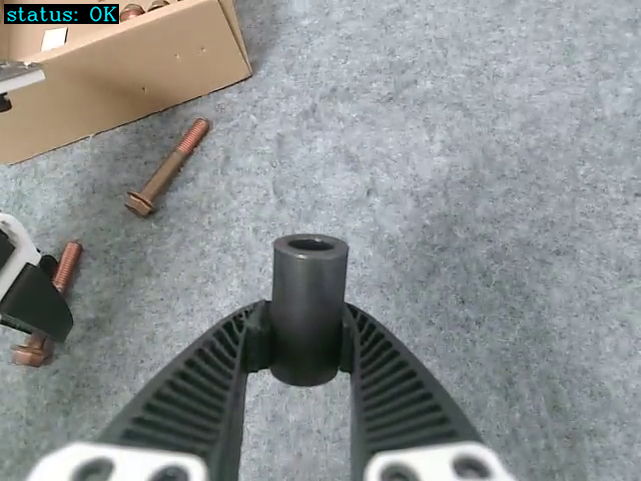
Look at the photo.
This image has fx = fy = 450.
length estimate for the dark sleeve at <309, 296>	4.1 centimetres
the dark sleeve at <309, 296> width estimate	2.0 centimetres
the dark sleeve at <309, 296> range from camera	11.4 centimetres
